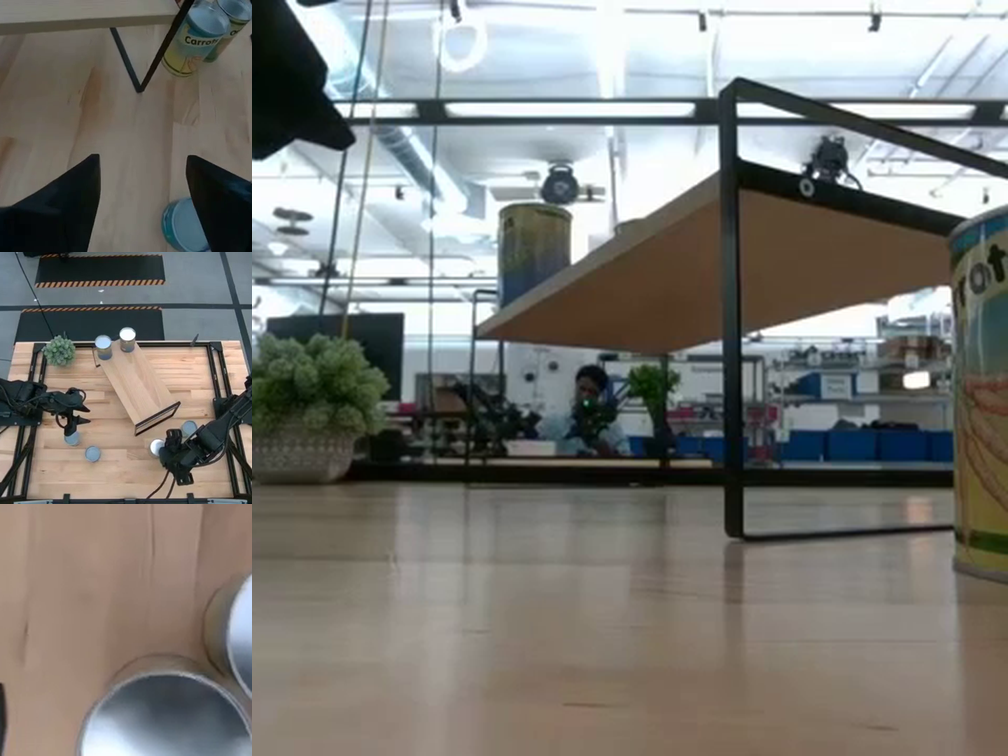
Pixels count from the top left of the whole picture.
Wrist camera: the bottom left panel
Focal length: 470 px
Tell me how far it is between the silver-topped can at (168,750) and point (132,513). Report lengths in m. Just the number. 0.147
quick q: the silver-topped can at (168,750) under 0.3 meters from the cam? Yes.
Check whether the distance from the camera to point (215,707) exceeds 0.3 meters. No.
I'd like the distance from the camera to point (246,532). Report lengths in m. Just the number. 0.263
